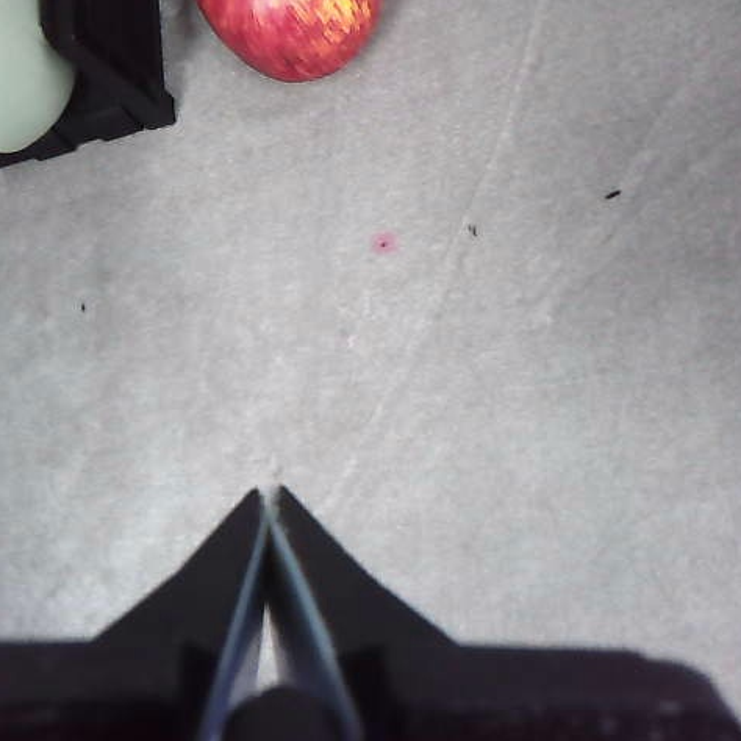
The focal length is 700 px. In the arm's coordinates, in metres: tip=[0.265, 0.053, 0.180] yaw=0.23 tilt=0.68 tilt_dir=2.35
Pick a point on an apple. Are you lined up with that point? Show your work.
Apple: pixel (293, 28)
Where the gripper would land if it went straight down: (431, 509)
Offset right in the picture ≈ -0.035 m
Offset up in the picture ≈ 0.183 m
Picture right, in the arm's axes = (cos(yaw), sin(yaw)) = (cos(0.23), sin(0.23)) = (0.974, 0.228)
Picture up, in the arm's axes = (-sin(yaw), cos(yaw)) = (-0.228, 0.974)
Move = offset right × picture right + offset up × picture up = -0.035 × (0.974, 0.228) + 0.183 × (-0.228, 0.974) = (-0.076, 0.170) m
Goal = tip + move = (0.265, 0.053) + (-0.076, 0.170) = (0.189, 0.223) m
Distance to move = √((-0.076)² + 0.170²) = 0.186 m
Lined up (within 0.02 m)? 0.186 ≥ 0.02, so no
